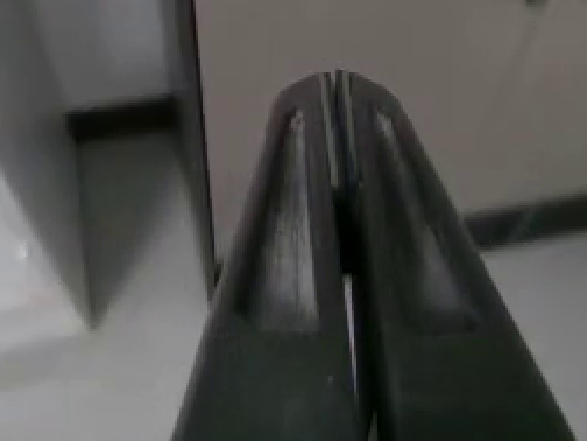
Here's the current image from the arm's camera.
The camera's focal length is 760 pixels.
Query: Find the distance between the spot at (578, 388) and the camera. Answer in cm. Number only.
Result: 106.8
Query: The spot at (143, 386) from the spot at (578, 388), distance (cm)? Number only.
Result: 57.9
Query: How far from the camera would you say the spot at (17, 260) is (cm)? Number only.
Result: 80.8
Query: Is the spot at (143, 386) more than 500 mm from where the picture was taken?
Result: Yep
